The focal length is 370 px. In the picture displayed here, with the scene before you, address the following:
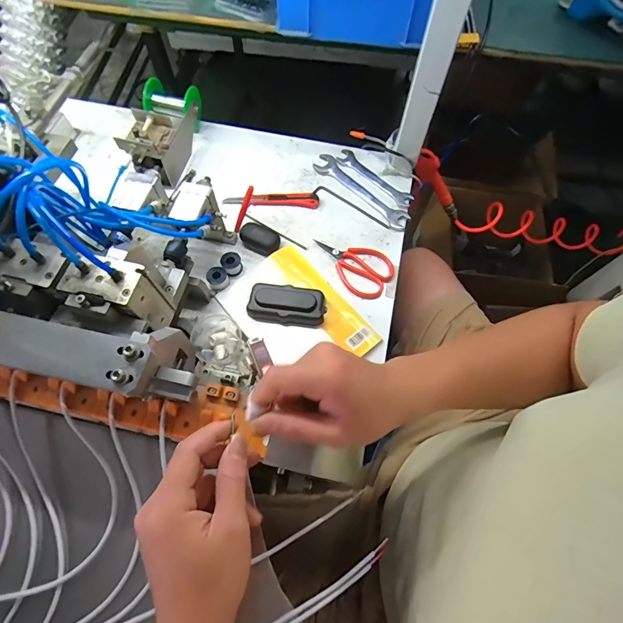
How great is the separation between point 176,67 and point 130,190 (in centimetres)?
162.2

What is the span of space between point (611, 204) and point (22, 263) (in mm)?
1661

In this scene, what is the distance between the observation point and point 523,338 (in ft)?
1.23

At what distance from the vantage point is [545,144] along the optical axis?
114.0cm

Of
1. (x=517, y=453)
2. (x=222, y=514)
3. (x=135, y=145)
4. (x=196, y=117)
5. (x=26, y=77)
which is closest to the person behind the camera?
(x=222, y=514)

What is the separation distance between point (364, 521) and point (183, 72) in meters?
2.02

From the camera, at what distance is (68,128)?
641mm

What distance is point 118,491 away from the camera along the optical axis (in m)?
0.33

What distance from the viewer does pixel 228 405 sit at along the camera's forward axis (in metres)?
0.35

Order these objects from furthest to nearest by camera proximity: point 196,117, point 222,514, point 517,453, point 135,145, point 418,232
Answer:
point 418,232, point 196,117, point 135,145, point 517,453, point 222,514

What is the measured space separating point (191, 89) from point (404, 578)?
0.72 m

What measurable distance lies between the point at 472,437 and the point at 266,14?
2.220ft

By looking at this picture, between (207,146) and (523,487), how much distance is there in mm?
668

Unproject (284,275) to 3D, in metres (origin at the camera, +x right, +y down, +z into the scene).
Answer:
(-0.042, -0.055, 0.561)

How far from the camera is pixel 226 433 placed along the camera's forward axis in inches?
10.93

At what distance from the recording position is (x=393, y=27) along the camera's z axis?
54.1cm

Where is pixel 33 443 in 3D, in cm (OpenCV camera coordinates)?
(-25.8, 12.3, 34.3)

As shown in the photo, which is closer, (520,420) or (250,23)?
(520,420)

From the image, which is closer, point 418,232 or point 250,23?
point 250,23

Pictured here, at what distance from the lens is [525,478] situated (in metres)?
0.26

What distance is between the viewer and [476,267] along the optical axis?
1.19 m

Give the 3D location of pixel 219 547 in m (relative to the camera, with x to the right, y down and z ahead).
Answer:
(-0.058, 0.149, 0.233)

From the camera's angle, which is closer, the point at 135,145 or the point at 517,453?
the point at 517,453
